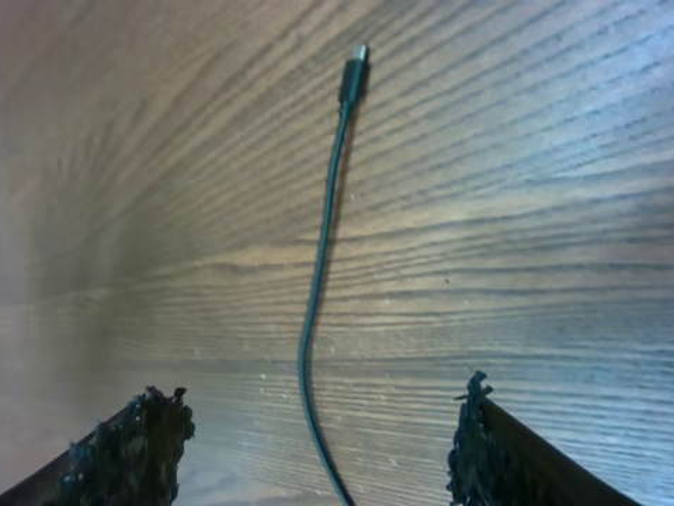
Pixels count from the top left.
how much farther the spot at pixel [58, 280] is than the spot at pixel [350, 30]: 23 cm
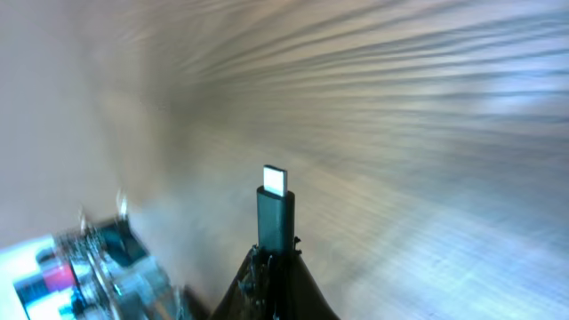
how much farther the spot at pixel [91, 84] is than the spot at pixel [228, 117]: 45 cm
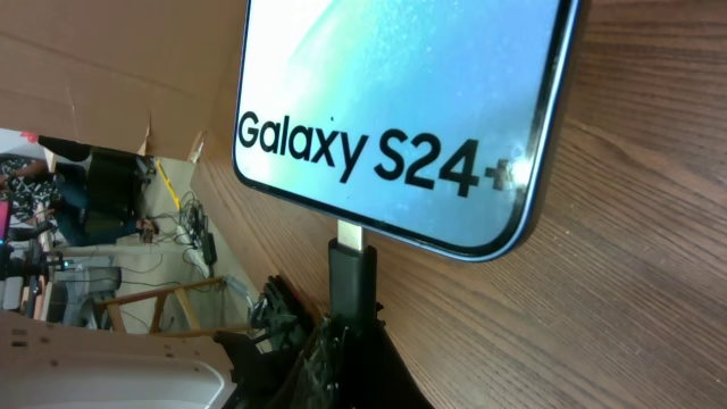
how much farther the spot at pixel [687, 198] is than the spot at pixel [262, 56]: 17 cm
